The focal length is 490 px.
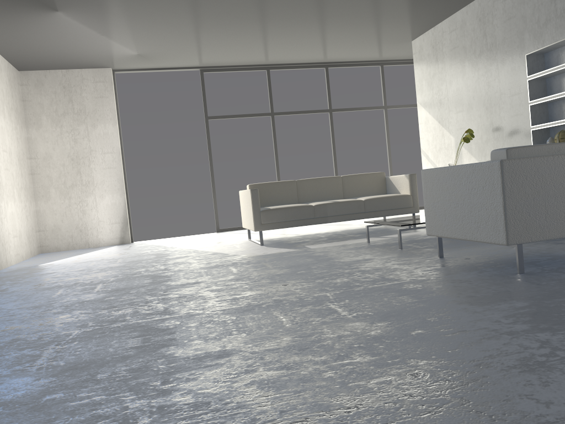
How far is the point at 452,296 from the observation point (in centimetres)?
219

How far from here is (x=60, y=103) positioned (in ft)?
22.2

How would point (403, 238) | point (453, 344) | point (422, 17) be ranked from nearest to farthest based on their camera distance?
1. point (453, 344)
2. point (403, 238)
3. point (422, 17)

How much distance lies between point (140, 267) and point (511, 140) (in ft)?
13.2

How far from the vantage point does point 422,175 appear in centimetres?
322

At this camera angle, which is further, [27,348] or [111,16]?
[111,16]

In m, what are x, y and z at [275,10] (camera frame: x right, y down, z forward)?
(-0.08, -2.19, 5.33)

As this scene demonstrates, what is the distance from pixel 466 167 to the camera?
2.74 metres

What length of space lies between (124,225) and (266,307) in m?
5.15

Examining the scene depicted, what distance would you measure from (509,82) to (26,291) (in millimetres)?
4978

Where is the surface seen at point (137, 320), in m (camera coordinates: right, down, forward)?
(-0.69, 0.51, 2.32)

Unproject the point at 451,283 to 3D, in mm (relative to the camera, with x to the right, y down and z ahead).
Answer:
(849, 359, 2456)

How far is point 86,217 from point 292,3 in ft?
13.2

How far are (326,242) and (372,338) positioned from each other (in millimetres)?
3053

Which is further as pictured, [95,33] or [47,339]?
[95,33]

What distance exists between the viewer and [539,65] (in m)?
4.97

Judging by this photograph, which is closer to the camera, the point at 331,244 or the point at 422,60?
the point at 331,244

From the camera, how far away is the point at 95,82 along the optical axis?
6.87 metres

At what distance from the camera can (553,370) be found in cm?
130

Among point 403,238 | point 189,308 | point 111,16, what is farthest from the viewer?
point 111,16

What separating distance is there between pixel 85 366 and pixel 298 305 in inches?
38.3

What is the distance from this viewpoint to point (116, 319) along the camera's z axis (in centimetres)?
238

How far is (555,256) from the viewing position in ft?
9.48
